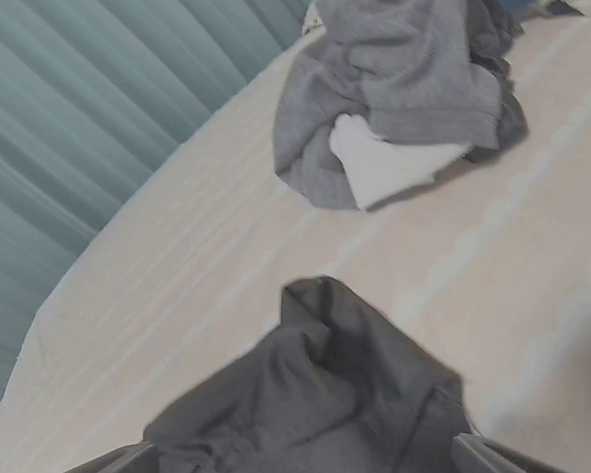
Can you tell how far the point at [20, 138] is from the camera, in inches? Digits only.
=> 43.8
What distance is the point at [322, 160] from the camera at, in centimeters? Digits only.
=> 29.1
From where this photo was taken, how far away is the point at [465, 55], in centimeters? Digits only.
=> 19.4
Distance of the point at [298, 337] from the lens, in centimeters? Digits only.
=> 13.7
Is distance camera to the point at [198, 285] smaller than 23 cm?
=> No.
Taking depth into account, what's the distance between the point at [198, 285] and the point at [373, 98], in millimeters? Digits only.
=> 262
